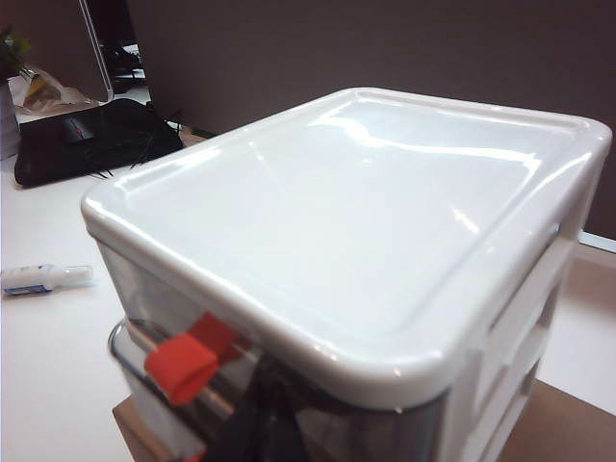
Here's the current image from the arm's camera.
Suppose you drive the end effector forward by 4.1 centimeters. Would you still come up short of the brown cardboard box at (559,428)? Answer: Yep.
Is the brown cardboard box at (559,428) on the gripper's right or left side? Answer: Right.
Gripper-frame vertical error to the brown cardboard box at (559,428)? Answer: Down by 13.0 centimeters.
